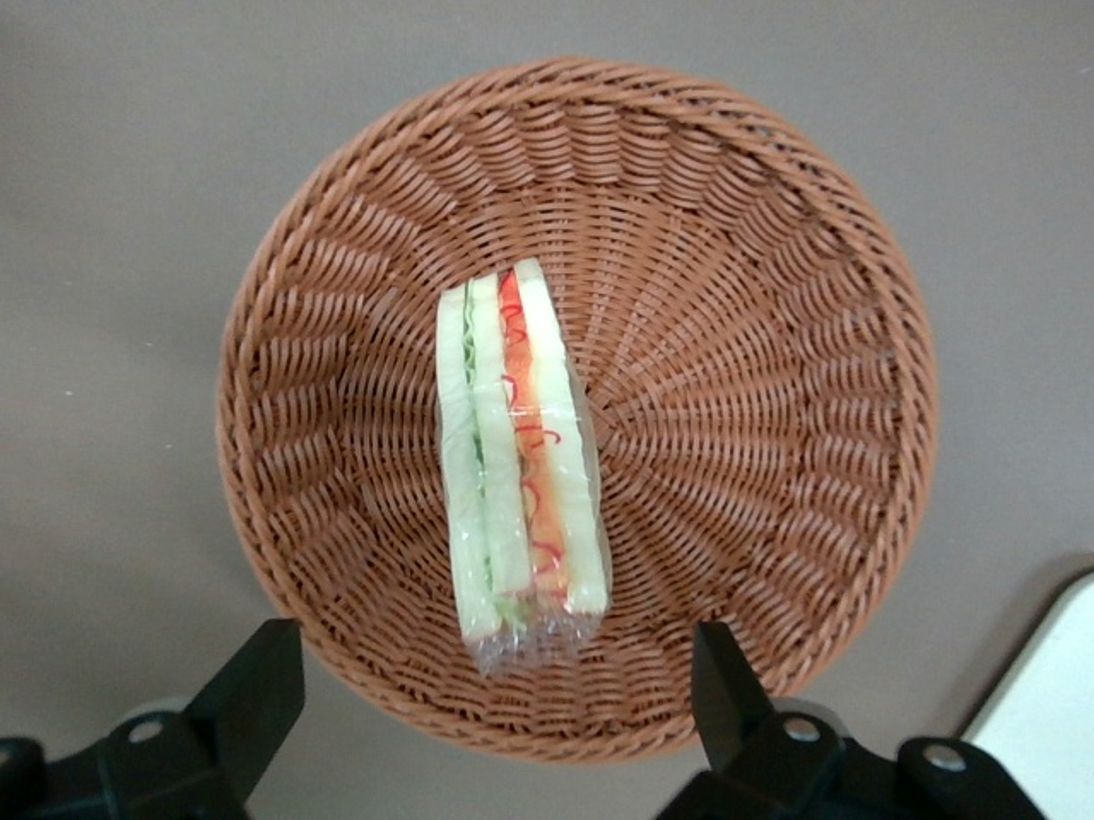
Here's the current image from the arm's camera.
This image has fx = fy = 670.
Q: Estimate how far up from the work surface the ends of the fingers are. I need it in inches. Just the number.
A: 6.6
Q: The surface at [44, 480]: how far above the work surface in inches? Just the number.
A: 0.0
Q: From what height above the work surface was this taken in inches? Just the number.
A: 12.5
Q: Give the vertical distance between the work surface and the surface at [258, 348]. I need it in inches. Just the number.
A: 1.9
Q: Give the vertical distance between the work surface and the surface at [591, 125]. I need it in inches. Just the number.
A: 1.6
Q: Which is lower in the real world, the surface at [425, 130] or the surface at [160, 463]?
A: surface at [160, 463]
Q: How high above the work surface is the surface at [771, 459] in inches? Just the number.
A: 0.7
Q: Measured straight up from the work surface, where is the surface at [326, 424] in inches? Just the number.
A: 0.6
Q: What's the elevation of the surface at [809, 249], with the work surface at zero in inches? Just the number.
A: 1.6
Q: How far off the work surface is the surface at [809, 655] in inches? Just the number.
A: 2.2
